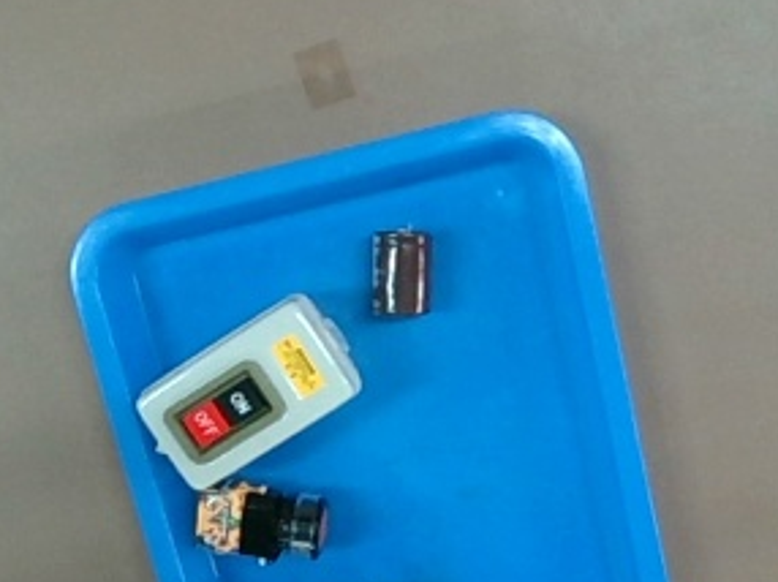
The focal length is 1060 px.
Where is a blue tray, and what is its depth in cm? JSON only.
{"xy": [485, 482], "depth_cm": 57.9}
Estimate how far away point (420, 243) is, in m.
0.53
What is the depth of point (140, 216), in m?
0.53
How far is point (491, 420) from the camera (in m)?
0.57
